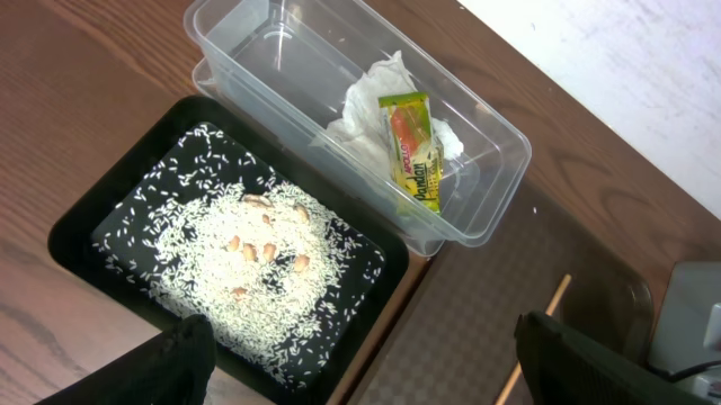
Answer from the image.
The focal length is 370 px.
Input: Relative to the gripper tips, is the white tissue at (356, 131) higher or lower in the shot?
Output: higher
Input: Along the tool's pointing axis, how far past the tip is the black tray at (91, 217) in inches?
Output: 8.6 inches
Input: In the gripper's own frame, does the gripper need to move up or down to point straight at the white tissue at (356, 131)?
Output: down
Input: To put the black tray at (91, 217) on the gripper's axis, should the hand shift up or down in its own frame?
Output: down
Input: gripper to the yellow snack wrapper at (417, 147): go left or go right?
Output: right
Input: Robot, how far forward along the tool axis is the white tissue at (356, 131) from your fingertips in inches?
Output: 12.9 inches
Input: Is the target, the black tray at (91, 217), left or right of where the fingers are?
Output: left
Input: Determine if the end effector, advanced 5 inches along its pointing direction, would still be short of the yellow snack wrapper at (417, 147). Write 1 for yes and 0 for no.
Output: 1
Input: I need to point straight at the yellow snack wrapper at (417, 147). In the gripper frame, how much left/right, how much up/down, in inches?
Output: right 2.3 inches / down 1.9 inches
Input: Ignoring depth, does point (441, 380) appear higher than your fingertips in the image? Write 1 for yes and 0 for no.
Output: 0
